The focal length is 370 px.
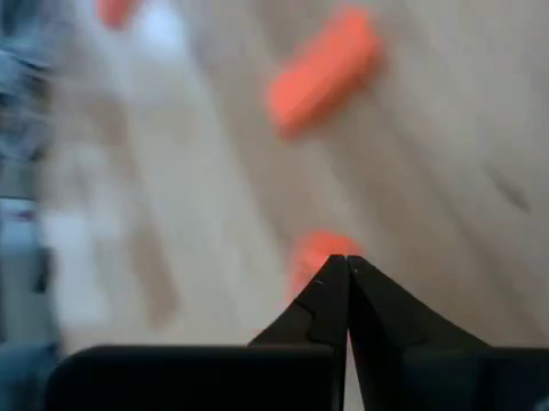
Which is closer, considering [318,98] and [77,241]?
[318,98]

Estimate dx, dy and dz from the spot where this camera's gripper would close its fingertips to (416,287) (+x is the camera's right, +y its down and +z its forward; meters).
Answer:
(0.026, 0.008, 0.011)

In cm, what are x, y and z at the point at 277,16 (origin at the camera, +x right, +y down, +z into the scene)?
(0.2, -8.5, 16.7)

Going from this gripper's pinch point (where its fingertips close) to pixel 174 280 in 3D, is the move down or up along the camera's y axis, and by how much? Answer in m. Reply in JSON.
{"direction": "down", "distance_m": 0.027}

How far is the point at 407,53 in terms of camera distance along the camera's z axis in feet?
0.397

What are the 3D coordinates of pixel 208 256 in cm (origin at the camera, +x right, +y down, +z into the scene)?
(-3.5, 2.7, 20.5)

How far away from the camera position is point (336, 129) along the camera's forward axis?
0.143 meters

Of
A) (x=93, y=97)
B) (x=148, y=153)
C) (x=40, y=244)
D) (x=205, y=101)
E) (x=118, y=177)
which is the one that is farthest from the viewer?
(x=40, y=244)

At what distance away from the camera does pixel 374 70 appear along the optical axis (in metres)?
0.130

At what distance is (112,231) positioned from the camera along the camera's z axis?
29.7 centimetres

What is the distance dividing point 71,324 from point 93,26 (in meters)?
0.271

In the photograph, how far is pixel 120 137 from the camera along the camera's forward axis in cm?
28.7

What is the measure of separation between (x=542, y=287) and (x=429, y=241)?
33mm

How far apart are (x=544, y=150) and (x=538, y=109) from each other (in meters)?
0.011

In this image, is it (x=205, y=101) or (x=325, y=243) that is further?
(x=205, y=101)

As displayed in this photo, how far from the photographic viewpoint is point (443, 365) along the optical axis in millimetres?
43

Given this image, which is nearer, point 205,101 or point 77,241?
point 205,101

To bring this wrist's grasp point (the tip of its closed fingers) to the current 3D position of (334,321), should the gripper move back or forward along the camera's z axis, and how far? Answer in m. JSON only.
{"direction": "back", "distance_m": 0.042}

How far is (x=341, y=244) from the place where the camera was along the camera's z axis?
141 millimetres

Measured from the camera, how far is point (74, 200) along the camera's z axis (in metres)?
0.362

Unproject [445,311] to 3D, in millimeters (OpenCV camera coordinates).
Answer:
(54, 33, 111)

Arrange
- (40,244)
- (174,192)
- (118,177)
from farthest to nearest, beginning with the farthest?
(40,244)
(118,177)
(174,192)

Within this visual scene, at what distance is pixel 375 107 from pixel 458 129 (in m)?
0.031

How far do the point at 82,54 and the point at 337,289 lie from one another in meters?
0.359

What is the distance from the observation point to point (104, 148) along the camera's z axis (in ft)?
1.019

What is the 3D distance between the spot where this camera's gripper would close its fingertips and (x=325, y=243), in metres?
0.039

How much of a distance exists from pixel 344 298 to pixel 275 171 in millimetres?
99
